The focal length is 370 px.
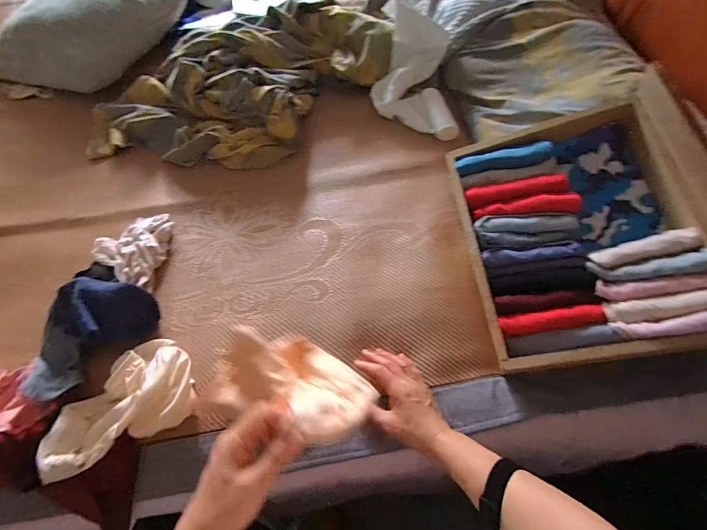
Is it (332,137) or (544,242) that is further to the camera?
(332,137)

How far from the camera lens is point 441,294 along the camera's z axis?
618 millimetres

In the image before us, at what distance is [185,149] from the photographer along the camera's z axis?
766 millimetres

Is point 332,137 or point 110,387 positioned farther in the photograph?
point 332,137

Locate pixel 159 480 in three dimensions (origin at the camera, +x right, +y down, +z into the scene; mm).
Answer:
(-273, 301, 520)

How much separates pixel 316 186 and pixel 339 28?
0.423 m

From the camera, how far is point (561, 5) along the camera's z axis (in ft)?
2.782

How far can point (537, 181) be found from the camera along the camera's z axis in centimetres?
59.0

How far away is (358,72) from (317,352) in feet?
2.139

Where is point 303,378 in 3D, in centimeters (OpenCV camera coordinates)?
(-6.8, 15.2, 50.4)

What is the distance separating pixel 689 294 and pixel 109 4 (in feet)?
4.357

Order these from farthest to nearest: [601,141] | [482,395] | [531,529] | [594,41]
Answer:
1. [594,41]
2. [601,141]
3. [482,395]
4. [531,529]

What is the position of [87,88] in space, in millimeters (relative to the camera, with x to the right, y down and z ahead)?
(-692, -459, 926)

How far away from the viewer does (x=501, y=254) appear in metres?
0.581

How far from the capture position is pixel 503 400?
1.775 feet

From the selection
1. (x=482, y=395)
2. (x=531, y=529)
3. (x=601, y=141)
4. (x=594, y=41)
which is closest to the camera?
(x=531, y=529)

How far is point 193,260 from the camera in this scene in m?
0.670

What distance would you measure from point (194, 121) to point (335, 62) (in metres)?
0.351

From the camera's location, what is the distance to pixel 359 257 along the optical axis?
2.169ft

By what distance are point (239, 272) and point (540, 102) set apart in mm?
661

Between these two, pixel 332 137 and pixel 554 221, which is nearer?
pixel 554 221

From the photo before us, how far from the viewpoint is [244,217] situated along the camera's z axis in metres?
0.723

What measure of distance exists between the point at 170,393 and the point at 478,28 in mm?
957
